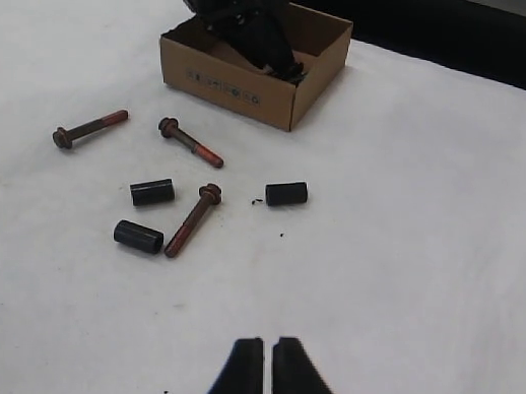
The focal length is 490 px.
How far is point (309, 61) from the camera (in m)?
0.578
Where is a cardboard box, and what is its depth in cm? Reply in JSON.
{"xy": [200, 66], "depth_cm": 49.5}
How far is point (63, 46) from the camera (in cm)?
56.7
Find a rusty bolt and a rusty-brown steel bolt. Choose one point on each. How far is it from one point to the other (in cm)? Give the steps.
Rusty bolt: pixel (63, 137), depth ≈ 44.7 cm
Rusty-brown steel bolt: pixel (209, 193), depth ≈ 41.6 cm
Gap in the image plane ≈ 14.5 cm
Depth gap = 44.7 - 41.6 = 3.1 cm
Distance = √(gap in the image plane² + depth gap²) = √(14.5² + 3.1²) = 14.8 cm
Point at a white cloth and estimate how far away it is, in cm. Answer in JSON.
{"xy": [426, 276], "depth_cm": 39.2}
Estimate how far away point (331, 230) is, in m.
0.416
